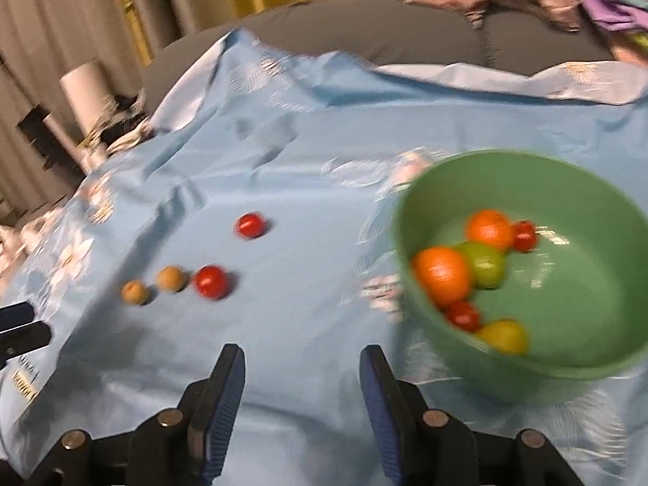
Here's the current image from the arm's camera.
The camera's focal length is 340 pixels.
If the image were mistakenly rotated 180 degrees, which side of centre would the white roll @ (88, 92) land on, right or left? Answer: Right
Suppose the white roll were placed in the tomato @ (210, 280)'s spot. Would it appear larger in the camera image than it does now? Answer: Yes
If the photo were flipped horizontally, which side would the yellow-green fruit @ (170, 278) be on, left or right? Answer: Right
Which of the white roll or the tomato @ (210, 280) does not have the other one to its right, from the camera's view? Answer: The tomato
